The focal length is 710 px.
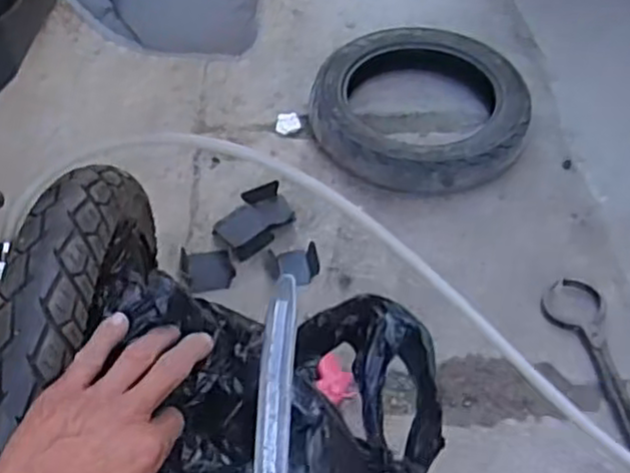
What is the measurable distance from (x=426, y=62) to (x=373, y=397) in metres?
1.009

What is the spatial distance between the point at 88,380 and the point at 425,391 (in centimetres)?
26.2

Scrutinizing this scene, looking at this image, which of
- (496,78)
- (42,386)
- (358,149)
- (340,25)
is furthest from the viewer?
(340,25)

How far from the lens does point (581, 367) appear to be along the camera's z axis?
3.188 feet

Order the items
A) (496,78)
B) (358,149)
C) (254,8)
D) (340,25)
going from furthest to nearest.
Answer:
(340,25), (496,78), (358,149), (254,8)

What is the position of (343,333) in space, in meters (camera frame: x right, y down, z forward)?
(0.024, 0.084, 0.616)

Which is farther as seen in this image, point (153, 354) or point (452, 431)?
point (452, 431)

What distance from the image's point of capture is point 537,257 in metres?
1.086

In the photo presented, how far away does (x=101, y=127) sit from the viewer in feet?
4.231

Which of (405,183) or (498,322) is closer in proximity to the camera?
(498,322)

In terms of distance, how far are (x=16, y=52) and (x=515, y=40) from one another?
101.4 cm

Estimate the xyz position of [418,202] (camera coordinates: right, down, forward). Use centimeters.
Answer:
(17.0, -5.5, 116.6)

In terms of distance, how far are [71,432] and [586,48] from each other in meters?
1.459

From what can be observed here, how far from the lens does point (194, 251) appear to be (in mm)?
1100

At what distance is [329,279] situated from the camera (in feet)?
3.464

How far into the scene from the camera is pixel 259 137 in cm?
128.5

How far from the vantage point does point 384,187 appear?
117.6 cm

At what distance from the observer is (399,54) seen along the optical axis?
1.421 meters

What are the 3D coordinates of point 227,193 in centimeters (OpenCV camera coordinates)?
(-14.4, -7.1, 118.0)

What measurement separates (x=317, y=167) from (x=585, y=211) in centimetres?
45.7

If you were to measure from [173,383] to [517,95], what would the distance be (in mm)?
951

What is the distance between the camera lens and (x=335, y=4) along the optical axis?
1.586 metres
